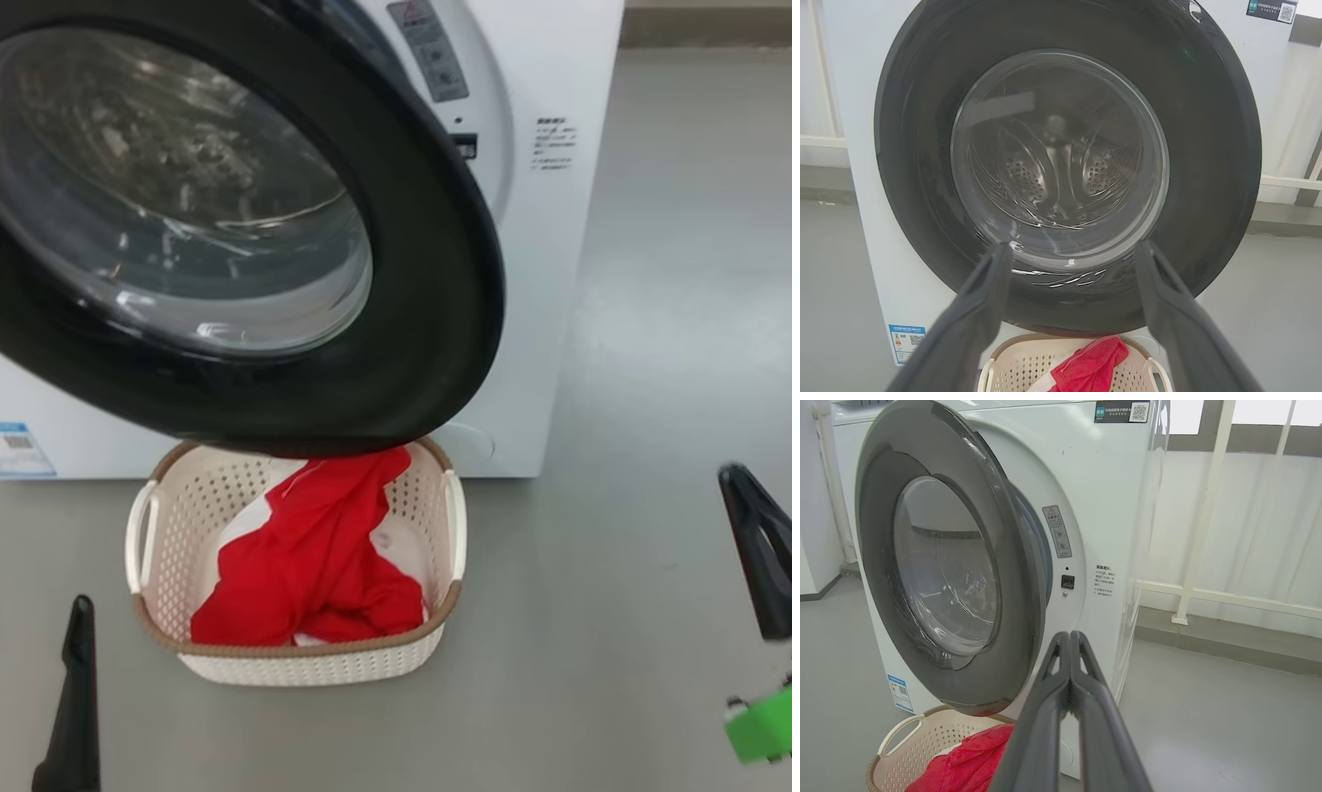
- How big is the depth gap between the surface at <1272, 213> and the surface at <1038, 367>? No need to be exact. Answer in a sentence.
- The surface at <1272, 213> is 90 cm farther back.
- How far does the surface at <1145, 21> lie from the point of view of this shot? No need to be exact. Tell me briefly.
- Roughly 34 cm.
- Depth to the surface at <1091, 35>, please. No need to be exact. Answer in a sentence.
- The surface at <1091, 35> sits about 37 cm away.
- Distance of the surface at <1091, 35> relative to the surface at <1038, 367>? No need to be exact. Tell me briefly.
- Looks like 55 cm.
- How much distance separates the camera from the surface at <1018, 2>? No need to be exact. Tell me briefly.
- About 35 cm from the camera.
